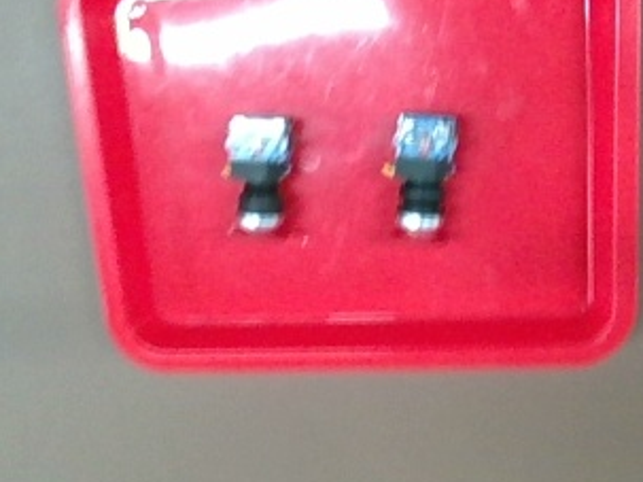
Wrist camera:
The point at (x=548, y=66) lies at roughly 48.2cm from the camera.
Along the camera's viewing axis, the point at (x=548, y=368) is 52.7cm out.
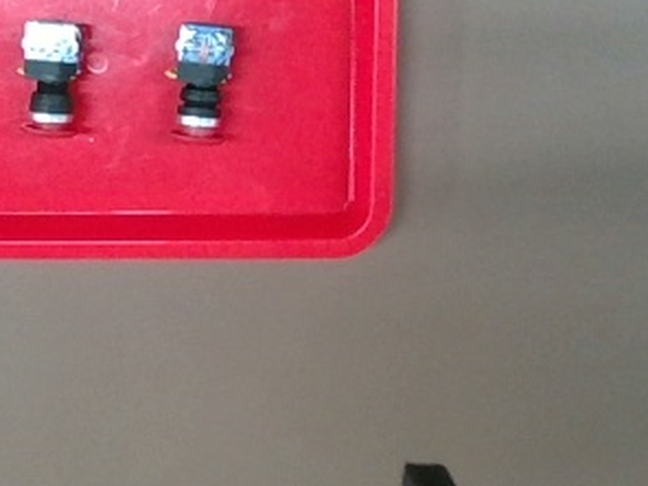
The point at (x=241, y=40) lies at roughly 56.1cm from the camera.
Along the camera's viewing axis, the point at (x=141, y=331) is 62.0cm out.
